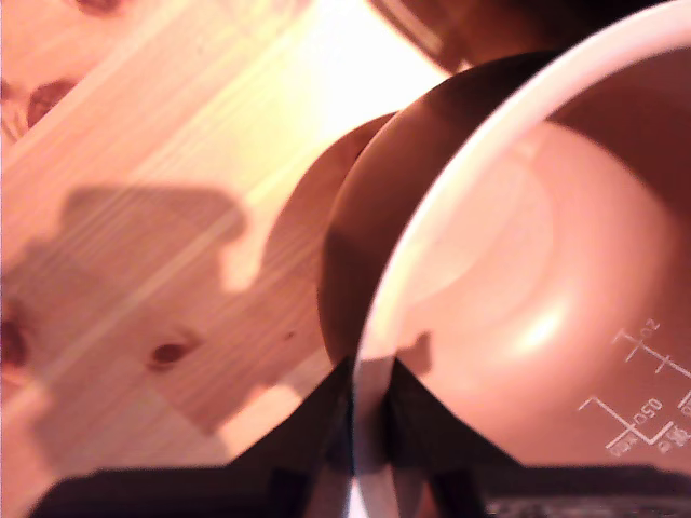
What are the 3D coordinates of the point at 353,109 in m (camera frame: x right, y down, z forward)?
(0.002, -0.078, 0.259)

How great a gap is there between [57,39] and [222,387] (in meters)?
0.20

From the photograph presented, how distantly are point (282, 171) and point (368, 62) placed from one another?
0.237ft

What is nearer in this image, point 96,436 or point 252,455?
point 252,455

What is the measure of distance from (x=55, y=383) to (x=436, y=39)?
0.28m

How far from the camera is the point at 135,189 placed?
0.26 m

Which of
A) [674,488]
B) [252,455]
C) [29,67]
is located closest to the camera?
[674,488]

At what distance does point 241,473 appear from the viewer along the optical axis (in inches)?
2.30

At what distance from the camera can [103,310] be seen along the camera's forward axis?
0.27 metres

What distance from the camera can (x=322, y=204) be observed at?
270mm

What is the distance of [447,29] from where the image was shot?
25.2 centimetres

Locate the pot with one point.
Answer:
[518, 270]

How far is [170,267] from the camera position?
271mm

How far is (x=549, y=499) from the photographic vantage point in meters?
0.05

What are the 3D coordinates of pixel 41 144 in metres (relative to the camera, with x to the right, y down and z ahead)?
(-0.157, -0.058, 0.251)

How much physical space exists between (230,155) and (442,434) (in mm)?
207

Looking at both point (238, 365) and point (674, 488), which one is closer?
point (674, 488)

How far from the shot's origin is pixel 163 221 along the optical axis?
0.870ft
